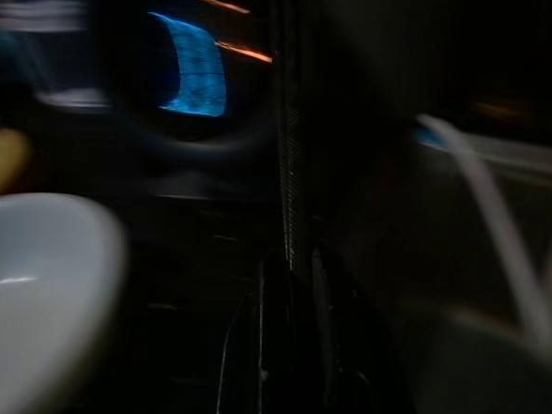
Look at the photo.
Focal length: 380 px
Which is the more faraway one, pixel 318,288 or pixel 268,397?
Pixel 318,288.

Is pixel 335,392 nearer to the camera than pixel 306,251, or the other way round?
Pixel 335,392.

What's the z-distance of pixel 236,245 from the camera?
About 273 millimetres.

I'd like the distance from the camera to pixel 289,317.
About 76 millimetres.

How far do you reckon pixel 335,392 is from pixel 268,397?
About 12 millimetres.

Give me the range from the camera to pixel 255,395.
About 61 millimetres.

